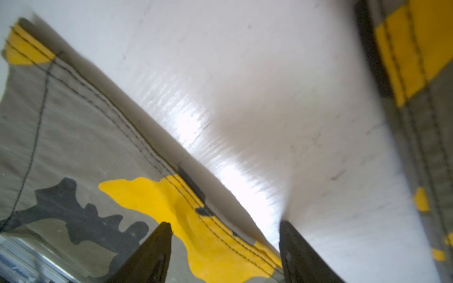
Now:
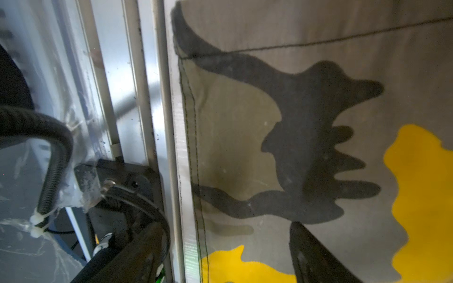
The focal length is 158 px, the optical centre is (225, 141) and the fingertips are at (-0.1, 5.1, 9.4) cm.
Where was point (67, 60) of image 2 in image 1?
out of view
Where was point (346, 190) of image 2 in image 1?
[134, 234]
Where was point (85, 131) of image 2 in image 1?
out of view
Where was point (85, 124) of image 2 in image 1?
out of view
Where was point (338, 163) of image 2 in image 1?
[111, 222]
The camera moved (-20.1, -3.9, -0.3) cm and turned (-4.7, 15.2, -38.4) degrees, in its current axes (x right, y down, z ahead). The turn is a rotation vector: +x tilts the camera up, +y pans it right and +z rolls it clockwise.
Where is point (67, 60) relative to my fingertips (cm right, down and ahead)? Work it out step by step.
Match in image 1: out of view, so can't triangulate
Depth ≈ 10.1 cm
Right of the camera ≈ -10.2 cm
Down from the camera ≈ -4.9 cm
Offset = (right, down, depth) - fingertips = (-10.2, -4.9, 10.1) - (-0.1, 5.1, 9.4) = (-10.1, -10.0, 0.7) cm
Would the fingertips close on that exact spot? no
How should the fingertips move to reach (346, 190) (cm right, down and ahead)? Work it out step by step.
Match in image 1: (134, 234)
Lens distortion: small
With the camera's turn undone = (134, 234) rotated by (4.7, -15.2, 38.4) degrees = (25, 132)
Shift in x = 25 - 346 = -321 px
Pixels from centre = 25 - 225 = -200 px
Depth = (focal length * move right - pixels from centre * move ahead) / shift = (158 * (-20.1) - (-200) * (-0.3)) / (-321) = (-3175.8 - 60) / (-321) = -3235.8 / (-321) = 10.1 cm
Right of the camera ≈ 7.7 cm
Down from the camera ≈ 2.9 cm
Offset = (right, down, depth) - fingertips = (7.7, 2.9, 10.1) - (-0.1, 5.1, 9.4) = (7.8, -2.2, 0.7) cm
Would the fingertips close on that exact spot? no
